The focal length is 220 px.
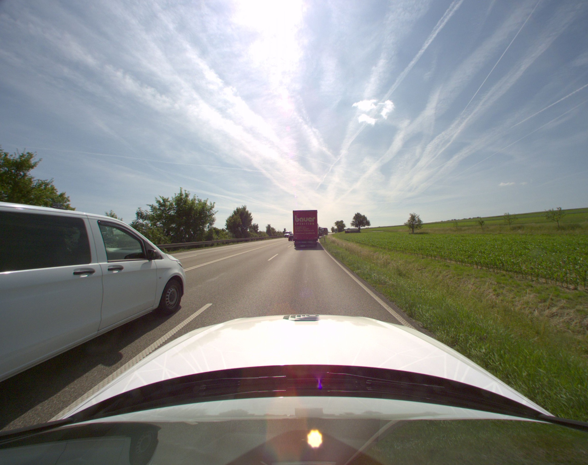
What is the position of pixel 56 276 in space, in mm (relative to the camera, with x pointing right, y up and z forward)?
(-2561, -479, 2334)

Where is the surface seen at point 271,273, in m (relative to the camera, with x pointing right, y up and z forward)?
(-1.00, -1.59, 8.37)

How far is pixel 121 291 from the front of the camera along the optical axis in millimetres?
3075

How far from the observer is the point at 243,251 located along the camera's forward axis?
19.2m

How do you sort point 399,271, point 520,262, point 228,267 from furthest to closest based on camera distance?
point 520,262 > point 228,267 > point 399,271

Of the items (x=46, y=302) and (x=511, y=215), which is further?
(x=511, y=215)

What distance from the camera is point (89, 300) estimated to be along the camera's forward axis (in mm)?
2629

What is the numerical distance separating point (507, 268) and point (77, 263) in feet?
48.9

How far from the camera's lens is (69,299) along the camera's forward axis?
2411 mm

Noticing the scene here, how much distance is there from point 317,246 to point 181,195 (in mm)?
18455

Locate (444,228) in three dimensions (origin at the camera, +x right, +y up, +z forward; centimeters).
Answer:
(4866, 103, 7310)

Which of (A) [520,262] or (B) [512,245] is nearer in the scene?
(A) [520,262]

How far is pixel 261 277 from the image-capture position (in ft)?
25.6

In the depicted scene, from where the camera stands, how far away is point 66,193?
14.9m

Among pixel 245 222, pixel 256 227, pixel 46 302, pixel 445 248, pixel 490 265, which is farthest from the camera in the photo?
pixel 256 227

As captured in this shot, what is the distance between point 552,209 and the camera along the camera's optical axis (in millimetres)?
42711

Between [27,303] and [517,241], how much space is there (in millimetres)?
33119

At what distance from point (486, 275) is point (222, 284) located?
11603 mm

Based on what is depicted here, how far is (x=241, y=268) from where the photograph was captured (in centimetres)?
989

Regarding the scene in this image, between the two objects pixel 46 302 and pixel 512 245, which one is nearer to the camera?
pixel 46 302

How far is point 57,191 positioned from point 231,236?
27.7 metres

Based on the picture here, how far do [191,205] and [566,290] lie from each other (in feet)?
99.8

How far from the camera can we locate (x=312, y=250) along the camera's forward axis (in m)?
19.3
